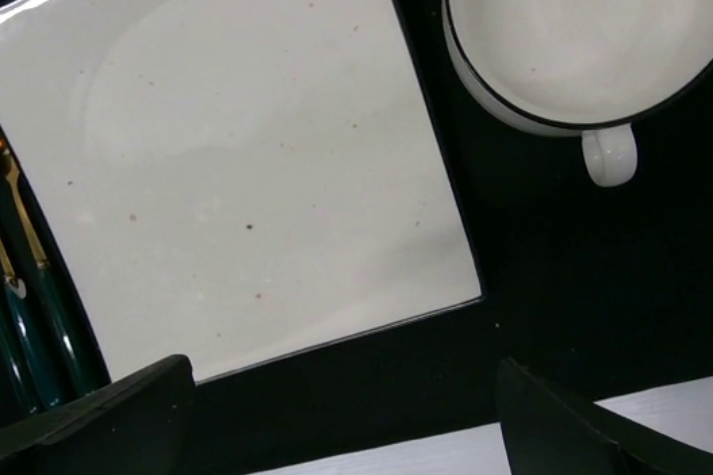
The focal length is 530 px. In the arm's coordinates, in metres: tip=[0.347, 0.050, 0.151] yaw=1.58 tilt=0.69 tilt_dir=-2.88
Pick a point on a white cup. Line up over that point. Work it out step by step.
White cup: pixel (562, 57)
Spot straight below the gripper: (400, 292)
Gap right in the picture ≈ 0.069 m
Gap up in the picture ≈ 0.107 m
Picture right, in the arm's axes = (cos(yaw), sin(yaw)) = (cos(1.58), sin(1.58)) = (-0.009, 1.000)
Picture up, in the arm's axes = (-sin(yaw), cos(yaw)) = (-1.000, -0.009)
Move = gap right × picture right + gap up × picture up = 0.069 × (-0.009, 1.000) + 0.107 × (-1.000, -0.009) = (-0.108, 0.068) m
New position = tip + move = (0.347, 0.050) + (-0.108, 0.068) = (0.239, 0.118) m
Distance to move = √((-0.108)² + 0.068²) = 0.128 m
Lined up to begin with (within 0.02 m)? 0.128 ≥ 0.02, so no
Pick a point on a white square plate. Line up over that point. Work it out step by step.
White square plate: pixel (225, 145)
Spot straight below the gripper: (400, 292)
Gap right in the picture ≈ -0.090 m
Gap up in the picture ≈ 0.071 m
Picture right, in the arm's axes = (cos(yaw), sin(yaw)) = (cos(1.58), sin(1.58)) = (-0.009, 1.000)
Picture up, in the arm's axes = (-sin(yaw), cos(yaw)) = (-1.000, -0.009)
Move = gap right × picture right + gap up × picture up = -0.090 × (-0.009, 1.000) + 0.071 × (-1.000, -0.009) = (-0.070, -0.091) m
New position = tip + move = (0.347, 0.050) + (-0.070, -0.091) = (0.277, -0.041) m
Distance to move = √((-0.070)² + (-0.091)²) = 0.115 m
Lined up to begin with (within 0.02 m)? 0.115 ≥ 0.02, so no
